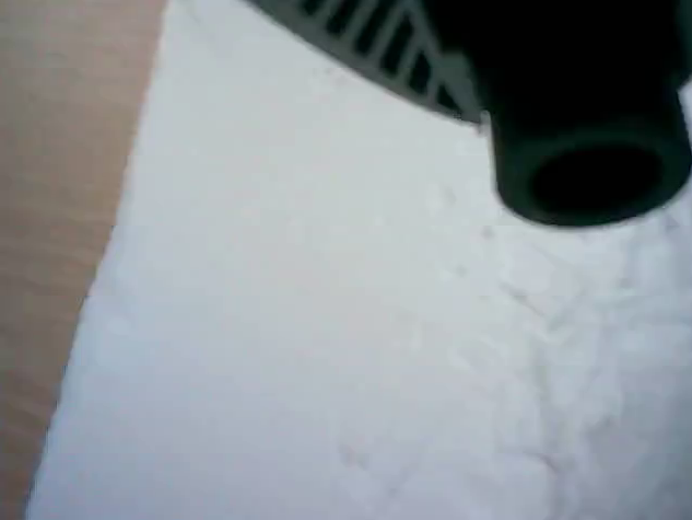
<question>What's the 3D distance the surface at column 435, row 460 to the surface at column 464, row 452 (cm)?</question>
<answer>1.4 centimeters</answer>
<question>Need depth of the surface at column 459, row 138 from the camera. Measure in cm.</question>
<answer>20.6 centimeters</answer>
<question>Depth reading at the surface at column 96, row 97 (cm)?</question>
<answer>19.9 centimeters</answer>
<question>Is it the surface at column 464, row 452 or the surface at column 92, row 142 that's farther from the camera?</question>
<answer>the surface at column 464, row 452</answer>
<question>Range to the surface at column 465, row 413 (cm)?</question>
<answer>23.0 centimeters</answer>
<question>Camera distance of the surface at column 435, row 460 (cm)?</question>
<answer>23.3 centimeters</answer>
